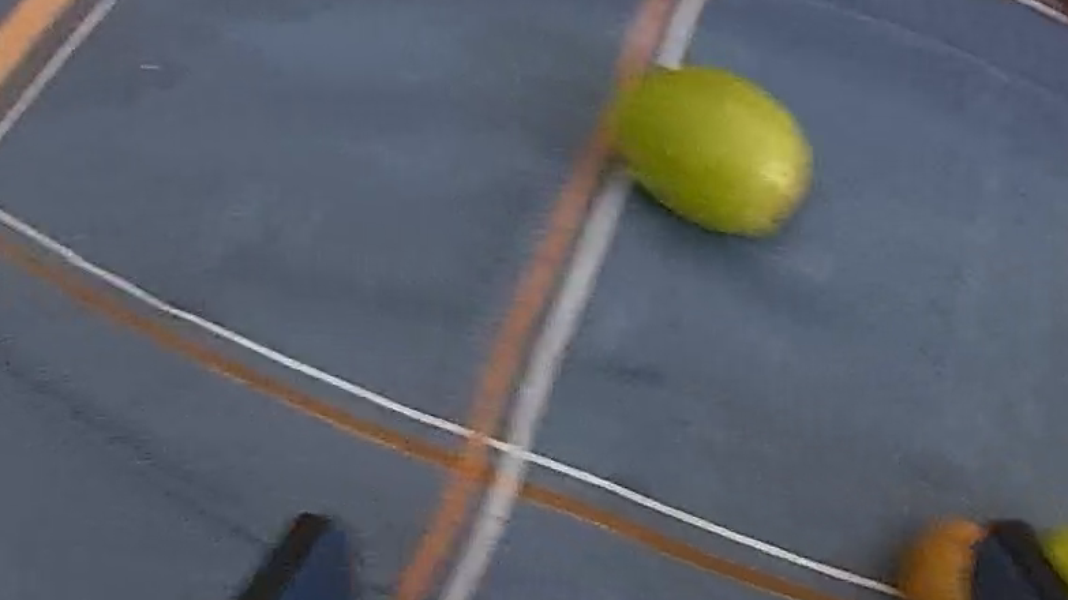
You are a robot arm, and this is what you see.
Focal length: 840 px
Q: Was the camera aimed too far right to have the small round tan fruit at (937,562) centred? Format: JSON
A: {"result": "no"}
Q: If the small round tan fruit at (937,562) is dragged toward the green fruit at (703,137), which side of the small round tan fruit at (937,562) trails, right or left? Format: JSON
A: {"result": "right"}
